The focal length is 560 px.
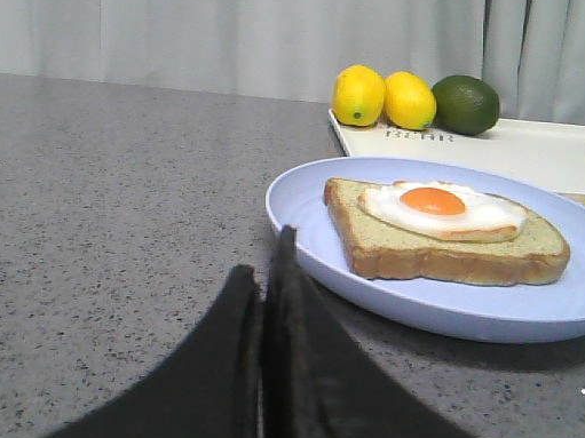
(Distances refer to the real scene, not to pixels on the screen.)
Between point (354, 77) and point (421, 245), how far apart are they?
0.357m

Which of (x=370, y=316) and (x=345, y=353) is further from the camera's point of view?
(x=370, y=316)

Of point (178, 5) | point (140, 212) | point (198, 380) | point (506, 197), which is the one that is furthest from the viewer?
point (178, 5)

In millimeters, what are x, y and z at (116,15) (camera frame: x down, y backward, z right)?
(-265, -711, -229)

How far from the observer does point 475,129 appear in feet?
2.151

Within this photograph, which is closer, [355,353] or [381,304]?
[355,353]

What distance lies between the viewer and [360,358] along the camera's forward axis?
8.5 centimetres

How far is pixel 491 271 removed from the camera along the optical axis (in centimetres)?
32.5

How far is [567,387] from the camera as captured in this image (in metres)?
0.266

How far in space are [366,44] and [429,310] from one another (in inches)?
22.40

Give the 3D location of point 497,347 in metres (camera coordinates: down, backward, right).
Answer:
(0.063, -0.288, 0.101)

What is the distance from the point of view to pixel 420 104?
2.109ft

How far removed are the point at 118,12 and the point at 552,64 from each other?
0.591 meters

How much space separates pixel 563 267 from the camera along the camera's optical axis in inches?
13.27

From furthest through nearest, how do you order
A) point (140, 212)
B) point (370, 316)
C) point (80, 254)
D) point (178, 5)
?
point (178, 5)
point (140, 212)
point (80, 254)
point (370, 316)

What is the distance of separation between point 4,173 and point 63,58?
36.6 centimetres

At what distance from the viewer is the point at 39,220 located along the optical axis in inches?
14.09

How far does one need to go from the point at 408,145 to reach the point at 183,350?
0.548 m

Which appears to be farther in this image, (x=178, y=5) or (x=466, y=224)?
(x=178, y=5)

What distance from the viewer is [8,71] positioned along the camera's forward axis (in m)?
0.735

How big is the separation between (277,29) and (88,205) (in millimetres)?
442

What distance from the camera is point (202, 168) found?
48.1 centimetres

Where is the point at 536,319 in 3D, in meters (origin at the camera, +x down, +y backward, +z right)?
(0.043, -0.253, 0.105)
